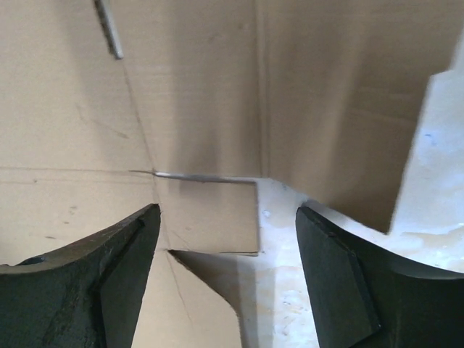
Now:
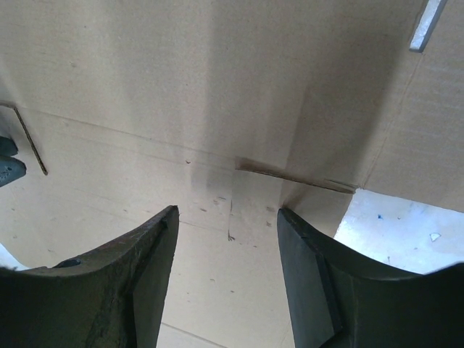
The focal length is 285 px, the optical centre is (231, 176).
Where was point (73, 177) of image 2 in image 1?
out of view
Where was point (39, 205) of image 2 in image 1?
out of view
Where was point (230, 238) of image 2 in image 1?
hidden
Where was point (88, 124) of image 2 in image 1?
out of view
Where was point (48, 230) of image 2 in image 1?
out of view
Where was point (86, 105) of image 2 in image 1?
out of view
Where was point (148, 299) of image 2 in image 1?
on the gripper
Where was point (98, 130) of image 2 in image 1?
out of view
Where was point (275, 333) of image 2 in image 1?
[205, 337]
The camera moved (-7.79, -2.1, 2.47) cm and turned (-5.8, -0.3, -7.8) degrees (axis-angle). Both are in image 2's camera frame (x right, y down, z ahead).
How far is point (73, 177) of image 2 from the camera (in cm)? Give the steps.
Same point in image 1: out of view, so can't triangulate
Estimated depth ≈ 20.0 cm
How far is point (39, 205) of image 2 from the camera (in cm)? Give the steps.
Same point in image 1: out of view, so can't triangulate
Estimated depth ≈ 24.2 cm
